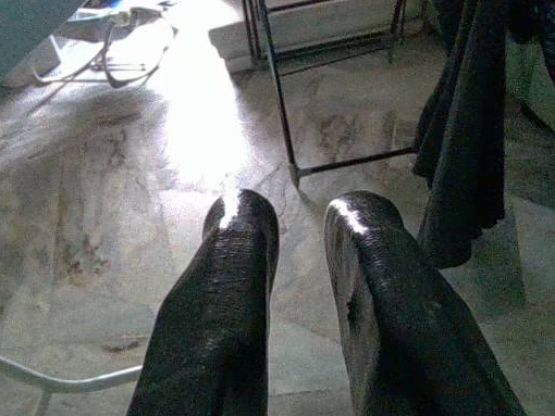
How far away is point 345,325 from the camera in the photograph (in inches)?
3.01

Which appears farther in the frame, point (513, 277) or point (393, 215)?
point (513, 277)

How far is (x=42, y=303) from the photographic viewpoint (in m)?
1.051

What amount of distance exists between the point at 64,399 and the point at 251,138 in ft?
3.003

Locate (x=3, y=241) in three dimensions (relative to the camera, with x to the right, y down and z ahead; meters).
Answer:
(-0.777, 0.096, 1.241)

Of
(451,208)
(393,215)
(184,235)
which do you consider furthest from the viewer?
(184,235)

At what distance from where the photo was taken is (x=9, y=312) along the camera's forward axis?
1.045 metres

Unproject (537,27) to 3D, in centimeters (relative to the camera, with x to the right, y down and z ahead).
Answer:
(42.3, -29.5, 70.9)

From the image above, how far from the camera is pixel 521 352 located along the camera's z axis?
0.830 meters

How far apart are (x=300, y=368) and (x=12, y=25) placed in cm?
73.1

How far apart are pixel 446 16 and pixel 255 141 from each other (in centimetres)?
84.0

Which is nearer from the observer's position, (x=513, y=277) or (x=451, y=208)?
(x=451, y=208)

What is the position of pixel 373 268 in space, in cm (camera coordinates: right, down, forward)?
(1.5, 0.9, 6.9)

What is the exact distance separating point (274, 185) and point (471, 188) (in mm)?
690

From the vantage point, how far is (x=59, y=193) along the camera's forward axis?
1376mm

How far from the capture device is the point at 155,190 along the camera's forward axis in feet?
4.349

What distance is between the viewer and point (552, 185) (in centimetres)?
111.0

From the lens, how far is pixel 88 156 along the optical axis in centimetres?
151.9

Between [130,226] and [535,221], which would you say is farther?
[130,226]

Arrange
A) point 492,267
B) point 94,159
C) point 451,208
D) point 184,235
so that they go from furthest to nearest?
point 94,159, point 184,235, point 492,267, point 451,208

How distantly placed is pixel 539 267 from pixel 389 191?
0.390 meters

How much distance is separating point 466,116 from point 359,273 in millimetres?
590

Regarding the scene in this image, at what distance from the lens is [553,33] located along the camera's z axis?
680 millimetres
